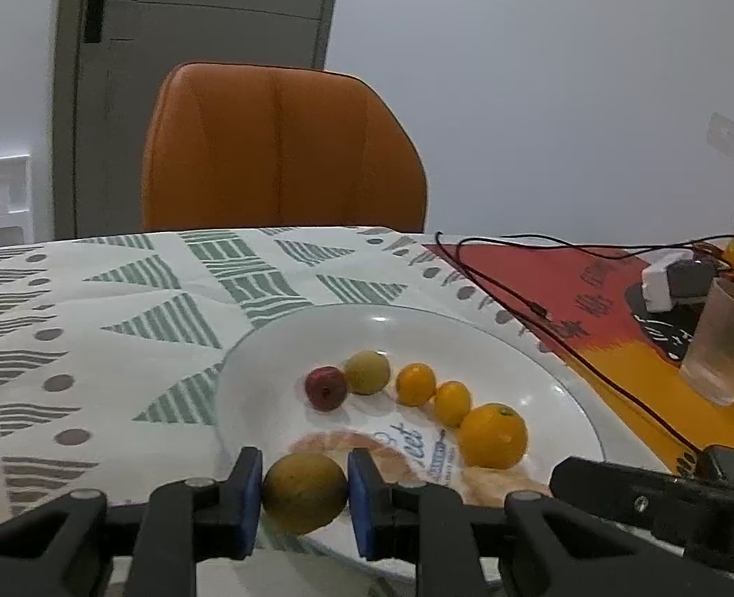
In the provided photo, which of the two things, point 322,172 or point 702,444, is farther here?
point 322,172

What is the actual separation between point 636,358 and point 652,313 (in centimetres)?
15.3

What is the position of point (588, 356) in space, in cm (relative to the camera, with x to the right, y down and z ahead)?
(19.8, 4.8, 43.2)

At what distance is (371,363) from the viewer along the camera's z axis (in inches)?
11.75

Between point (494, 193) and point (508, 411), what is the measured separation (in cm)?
92.6

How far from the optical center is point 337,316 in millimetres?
320

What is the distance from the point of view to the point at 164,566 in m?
0.07

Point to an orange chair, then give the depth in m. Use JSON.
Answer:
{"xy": [282, 148], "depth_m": 0.773}

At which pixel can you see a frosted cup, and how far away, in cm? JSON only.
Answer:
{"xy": [729, 340], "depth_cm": 38.7}

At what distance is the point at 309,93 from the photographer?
781 millimetres

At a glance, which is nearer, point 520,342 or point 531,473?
point 531,473

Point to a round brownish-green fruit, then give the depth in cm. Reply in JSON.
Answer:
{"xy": [303, 492], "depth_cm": 12.5}

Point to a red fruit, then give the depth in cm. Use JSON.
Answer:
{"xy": [324, 387], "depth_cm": 27.8}

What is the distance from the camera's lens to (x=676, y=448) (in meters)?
0.34

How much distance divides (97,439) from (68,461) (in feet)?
0.07

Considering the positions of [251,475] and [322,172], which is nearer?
[251,475]

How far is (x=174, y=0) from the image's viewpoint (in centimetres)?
130.7

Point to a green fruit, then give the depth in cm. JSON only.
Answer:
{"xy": [368, 373], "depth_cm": 29.7}

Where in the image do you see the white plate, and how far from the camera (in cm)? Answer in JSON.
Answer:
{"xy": [524, 378], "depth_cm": 31.0}

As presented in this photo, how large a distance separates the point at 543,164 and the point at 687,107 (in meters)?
0.35

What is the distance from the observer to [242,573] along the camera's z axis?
18.5cm

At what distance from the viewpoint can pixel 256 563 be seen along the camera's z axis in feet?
0.63

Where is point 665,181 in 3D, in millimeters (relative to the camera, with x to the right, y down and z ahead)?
(506, -202, 763)
